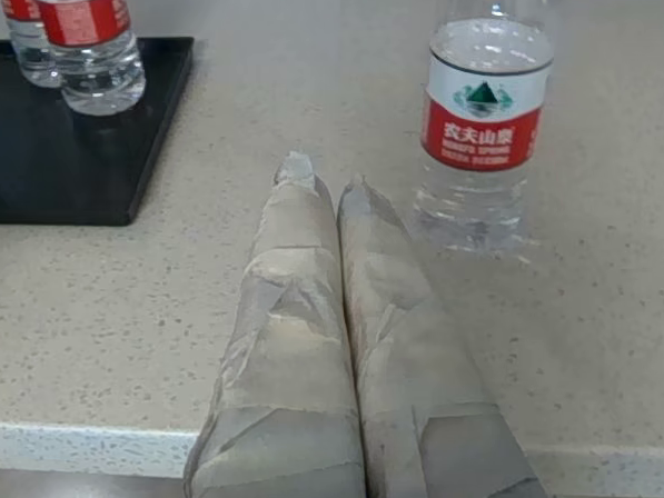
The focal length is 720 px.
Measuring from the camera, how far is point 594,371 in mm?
366

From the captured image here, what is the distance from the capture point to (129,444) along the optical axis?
1.097 ft

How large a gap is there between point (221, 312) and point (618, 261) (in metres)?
0.230

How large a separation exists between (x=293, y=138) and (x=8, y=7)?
243 millimetres

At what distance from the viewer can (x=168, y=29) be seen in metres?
0.648

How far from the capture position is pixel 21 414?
13.24 inches

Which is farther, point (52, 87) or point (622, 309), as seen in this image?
point (52, 87)

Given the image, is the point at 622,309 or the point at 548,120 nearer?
the point at 622,309

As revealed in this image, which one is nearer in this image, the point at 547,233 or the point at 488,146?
the point at 488,146

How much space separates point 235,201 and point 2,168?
172 mm

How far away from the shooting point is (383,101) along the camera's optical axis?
0.553m

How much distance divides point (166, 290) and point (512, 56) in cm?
22.0

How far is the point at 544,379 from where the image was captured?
14.25 inches

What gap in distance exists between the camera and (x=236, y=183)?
0.476 m

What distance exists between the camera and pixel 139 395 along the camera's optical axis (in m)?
0.348

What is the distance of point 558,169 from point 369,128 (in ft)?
0.436

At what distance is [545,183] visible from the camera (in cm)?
48.0

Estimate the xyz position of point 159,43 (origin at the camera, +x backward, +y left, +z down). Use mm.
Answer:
(-617, 152, -179)

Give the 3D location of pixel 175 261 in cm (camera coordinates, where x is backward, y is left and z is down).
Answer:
(-41.8, 9.4, 0.8)

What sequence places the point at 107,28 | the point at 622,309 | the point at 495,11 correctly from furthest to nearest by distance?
the point at 107,28
the point at 622,309
the point at 495,11

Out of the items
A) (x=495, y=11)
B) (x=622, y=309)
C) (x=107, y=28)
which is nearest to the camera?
(x=495, y=11)

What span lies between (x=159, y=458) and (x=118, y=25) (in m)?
0.319

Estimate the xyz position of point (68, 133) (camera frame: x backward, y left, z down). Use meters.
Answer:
(-0.516, 0.196, -0.085)
